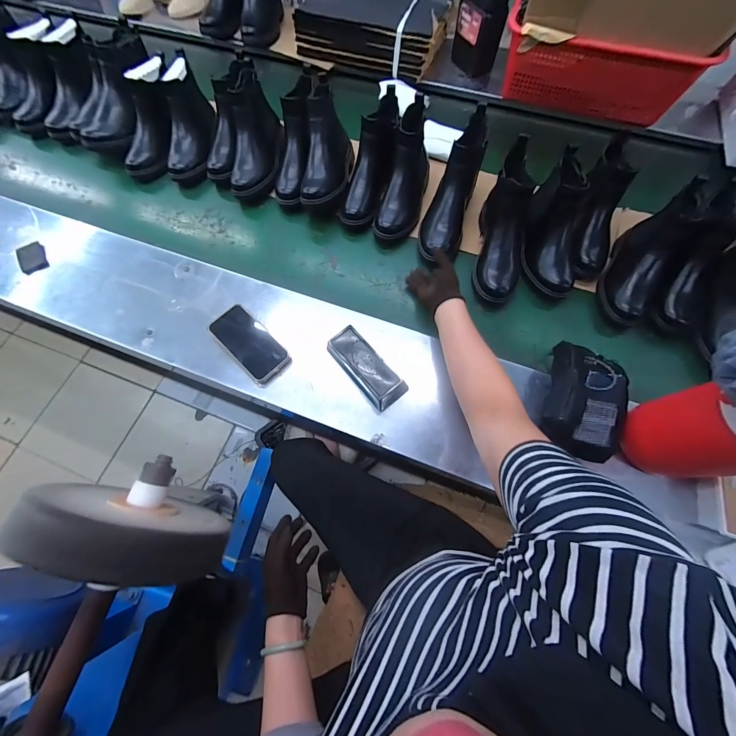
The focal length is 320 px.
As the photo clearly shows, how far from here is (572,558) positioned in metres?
0.196

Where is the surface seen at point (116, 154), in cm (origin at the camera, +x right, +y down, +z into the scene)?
(-67.0, -56.7, 85.0)

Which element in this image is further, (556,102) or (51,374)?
(51,374)

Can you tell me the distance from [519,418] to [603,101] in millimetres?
872

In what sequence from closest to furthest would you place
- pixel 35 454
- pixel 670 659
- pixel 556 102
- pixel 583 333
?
pixel 670 659 → pixel 583 333 → pixel 556 102 → pixel 35 454

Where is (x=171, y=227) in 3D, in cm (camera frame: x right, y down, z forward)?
(-46.7, -33.2, 75.7)

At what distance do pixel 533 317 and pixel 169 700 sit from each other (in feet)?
2.873

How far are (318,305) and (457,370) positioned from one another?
12.73 inches

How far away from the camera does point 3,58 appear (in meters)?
0.877

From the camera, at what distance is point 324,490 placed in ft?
1.970

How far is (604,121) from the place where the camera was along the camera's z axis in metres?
0.792

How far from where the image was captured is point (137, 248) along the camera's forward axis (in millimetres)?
709

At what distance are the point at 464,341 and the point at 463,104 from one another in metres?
0.799

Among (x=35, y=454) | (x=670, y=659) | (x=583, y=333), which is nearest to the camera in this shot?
(x=670, y=659)

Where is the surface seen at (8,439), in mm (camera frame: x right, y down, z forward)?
(-1498, 299, 1330)

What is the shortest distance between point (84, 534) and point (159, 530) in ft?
0.252

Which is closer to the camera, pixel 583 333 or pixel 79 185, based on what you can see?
pixel 583 333

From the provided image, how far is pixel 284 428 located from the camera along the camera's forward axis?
1.084m

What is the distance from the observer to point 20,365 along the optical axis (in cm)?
142.1

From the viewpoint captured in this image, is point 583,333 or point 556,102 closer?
point 583,333

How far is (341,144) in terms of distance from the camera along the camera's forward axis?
731 mm

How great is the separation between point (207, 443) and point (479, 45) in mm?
1538

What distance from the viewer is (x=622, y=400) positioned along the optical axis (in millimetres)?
494
